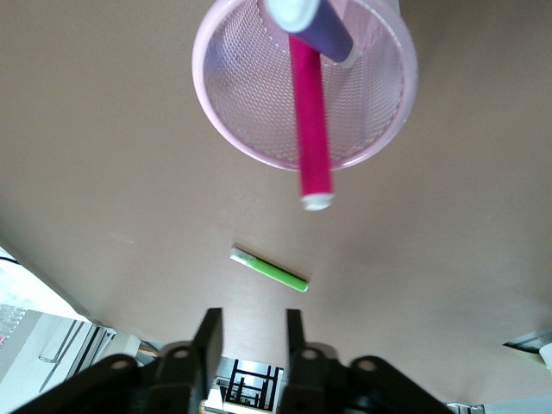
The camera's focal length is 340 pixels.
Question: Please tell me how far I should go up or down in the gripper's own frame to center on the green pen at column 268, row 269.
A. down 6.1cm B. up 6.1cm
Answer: A.

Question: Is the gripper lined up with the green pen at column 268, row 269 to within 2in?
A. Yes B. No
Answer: B.

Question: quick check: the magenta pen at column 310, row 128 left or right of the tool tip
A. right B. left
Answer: A.

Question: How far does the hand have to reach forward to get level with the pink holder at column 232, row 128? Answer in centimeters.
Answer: 0.8cm

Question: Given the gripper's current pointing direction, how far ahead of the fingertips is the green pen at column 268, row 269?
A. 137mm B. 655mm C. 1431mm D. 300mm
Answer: D.

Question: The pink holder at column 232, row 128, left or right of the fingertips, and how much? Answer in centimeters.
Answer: left 1.1cm

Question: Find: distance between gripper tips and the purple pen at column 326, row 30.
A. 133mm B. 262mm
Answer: A.

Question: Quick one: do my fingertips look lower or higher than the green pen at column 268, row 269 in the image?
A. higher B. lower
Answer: B.

